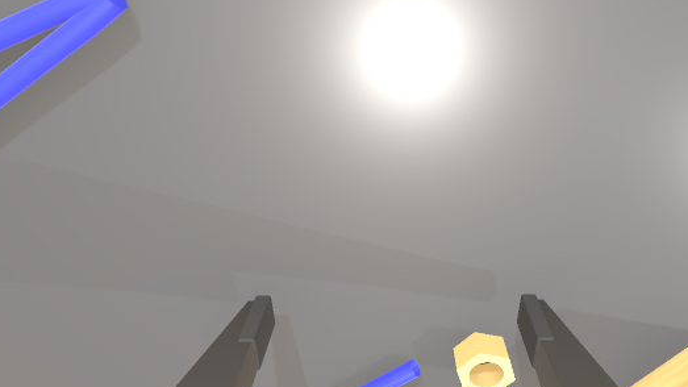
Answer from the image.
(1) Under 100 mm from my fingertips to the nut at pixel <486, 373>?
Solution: yes
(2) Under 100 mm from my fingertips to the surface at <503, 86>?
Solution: yes
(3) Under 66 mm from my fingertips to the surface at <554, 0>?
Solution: no
